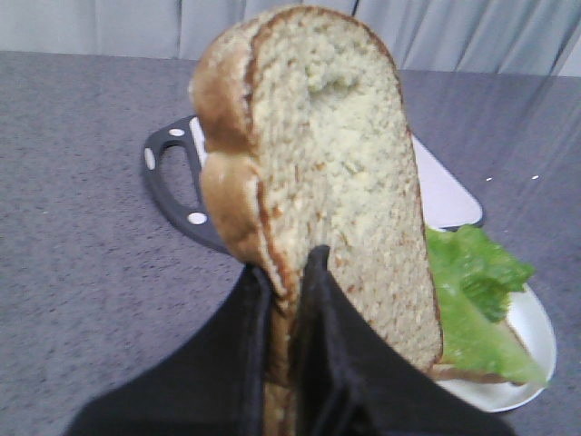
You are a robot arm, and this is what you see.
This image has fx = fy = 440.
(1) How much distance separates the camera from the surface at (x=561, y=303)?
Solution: 41.8 centimeters
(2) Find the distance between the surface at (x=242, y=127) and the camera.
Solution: 10.5 centimeters
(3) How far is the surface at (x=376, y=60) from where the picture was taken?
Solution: 15.1 centimeters
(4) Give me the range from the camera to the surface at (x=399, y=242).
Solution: 16.4 centimeters
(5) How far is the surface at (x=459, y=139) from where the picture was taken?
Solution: 65.6 centimeters
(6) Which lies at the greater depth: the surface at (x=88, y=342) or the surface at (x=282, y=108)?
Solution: The surface at (x=88, y=342)
